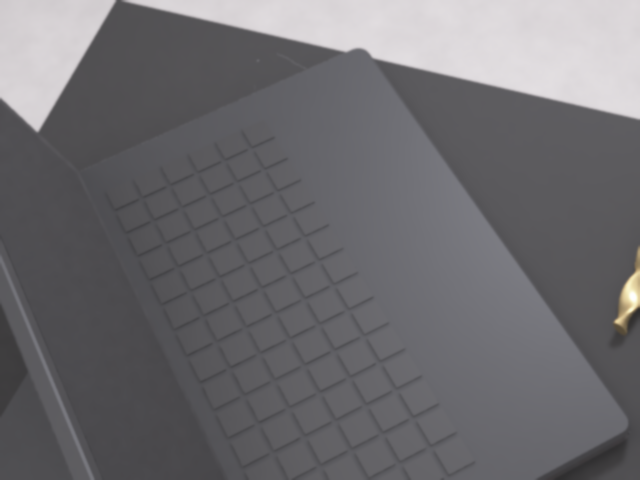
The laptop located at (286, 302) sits sixty-six centimetres from the camera.
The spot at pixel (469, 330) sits sixty-four centimetres from the camera.
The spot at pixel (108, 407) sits forty-nine centimetres from the camera.
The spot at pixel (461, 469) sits sixty centimetres from the camera.
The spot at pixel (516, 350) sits sixty-three centimetres from the camera.
